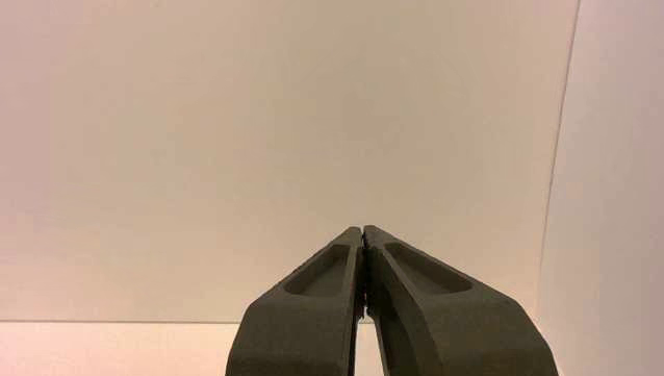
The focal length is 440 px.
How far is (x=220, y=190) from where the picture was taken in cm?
38.0

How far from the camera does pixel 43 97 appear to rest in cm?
34.8

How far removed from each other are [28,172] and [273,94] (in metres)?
0.222

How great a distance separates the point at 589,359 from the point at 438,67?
263 mm

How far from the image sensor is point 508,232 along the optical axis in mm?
396

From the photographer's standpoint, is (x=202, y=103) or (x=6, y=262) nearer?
(x=202, y=103)

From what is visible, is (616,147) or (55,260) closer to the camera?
(616,147)

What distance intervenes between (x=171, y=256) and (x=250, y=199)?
9.6 cm

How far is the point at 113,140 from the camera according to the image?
36.3 cm

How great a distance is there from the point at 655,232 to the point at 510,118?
0.421 feet

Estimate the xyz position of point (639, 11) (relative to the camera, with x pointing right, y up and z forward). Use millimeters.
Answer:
(197, 113, 273)

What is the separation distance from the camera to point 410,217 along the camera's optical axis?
0.389 meters

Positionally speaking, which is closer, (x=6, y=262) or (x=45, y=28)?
(x=45, y=28)

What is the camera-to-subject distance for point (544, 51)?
332mm

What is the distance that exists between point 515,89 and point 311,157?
172 millimetres

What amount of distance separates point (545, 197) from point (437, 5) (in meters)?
0.190

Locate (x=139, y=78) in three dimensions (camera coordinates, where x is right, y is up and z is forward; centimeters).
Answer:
(-14.9, 8.5, 34.1)

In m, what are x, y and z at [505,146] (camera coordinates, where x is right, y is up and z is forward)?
(0.143, 0.035, 0.363)

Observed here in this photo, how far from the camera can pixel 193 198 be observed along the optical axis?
38.3 cm

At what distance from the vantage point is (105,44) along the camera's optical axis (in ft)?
1.084

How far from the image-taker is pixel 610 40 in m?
0.297
